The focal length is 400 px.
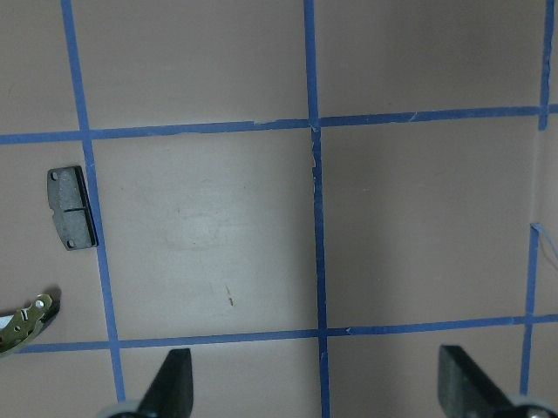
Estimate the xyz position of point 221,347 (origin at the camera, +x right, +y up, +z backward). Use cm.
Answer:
(-7.0, -15.9, -47.0)

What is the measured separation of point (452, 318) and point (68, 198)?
0.446 metres

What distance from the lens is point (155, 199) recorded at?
1.430 ft

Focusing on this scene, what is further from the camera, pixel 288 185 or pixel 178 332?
pixel 178 332

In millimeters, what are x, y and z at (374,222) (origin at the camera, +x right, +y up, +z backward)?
(103, -13, -445)

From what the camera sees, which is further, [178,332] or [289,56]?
[178,332]

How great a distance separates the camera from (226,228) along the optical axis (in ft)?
1.455

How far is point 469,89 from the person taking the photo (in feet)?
1.380

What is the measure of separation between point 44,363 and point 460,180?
517 mm

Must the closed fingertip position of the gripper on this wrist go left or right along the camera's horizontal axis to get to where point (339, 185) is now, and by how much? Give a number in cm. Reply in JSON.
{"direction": "right", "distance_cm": 5.1}

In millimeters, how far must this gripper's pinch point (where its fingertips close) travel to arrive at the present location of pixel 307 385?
355

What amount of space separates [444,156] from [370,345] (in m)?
0.230

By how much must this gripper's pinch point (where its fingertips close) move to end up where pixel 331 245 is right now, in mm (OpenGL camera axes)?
(44, 19, -289)

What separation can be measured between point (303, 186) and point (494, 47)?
242mm

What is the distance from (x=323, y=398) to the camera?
1.591 ft

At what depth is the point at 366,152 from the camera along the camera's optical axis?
1.414 feet

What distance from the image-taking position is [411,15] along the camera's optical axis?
0.406 metres

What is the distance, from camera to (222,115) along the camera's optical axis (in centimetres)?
42.1

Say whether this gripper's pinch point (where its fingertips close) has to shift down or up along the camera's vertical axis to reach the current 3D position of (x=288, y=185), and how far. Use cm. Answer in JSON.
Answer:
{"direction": "up", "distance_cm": 8.5}

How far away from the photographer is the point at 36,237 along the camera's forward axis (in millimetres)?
441

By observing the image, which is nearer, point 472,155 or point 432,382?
point 472,155

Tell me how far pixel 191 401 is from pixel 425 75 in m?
0.388

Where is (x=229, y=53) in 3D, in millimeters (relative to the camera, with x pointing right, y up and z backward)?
(-52, 159, -410)

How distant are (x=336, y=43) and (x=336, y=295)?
0.271 meters

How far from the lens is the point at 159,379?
122 mm
